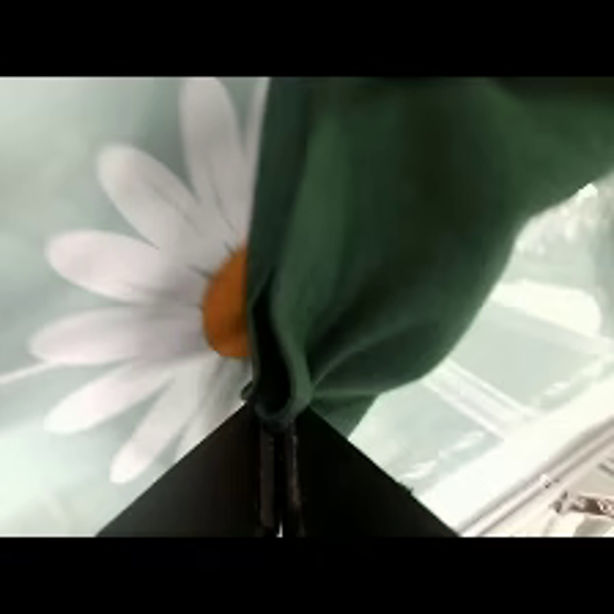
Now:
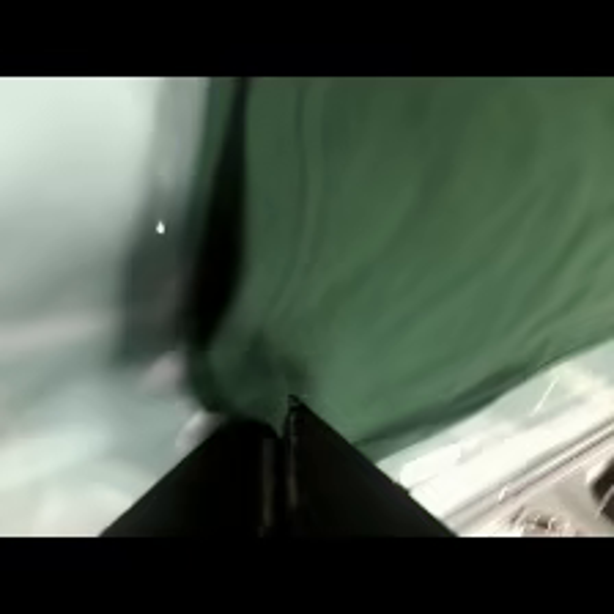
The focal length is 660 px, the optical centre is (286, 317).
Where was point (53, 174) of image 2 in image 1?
out of view
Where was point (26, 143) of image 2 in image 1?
out of view
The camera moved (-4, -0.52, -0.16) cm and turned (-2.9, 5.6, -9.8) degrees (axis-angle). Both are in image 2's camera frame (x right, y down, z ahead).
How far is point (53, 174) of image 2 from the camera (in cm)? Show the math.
Same point in image 1: out of view, so can't triangulate
Estimated depth ≈ 10.7 cm
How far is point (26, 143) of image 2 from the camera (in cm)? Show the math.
Same point in image 1: out of view, so can't triangulate
Estimated depth ≈ 10.1 cm
